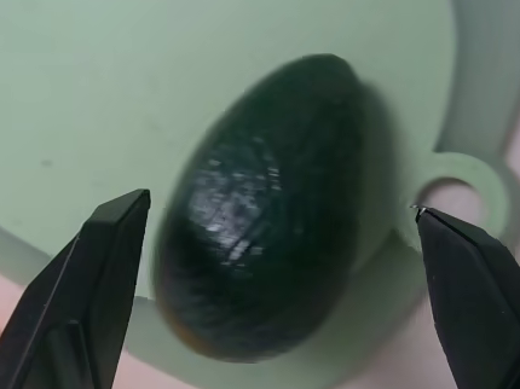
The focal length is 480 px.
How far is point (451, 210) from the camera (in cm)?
14.6
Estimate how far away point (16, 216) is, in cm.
21.6
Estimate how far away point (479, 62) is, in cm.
13.7
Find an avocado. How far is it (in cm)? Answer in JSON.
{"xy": [264, 225], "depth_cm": 10.8}
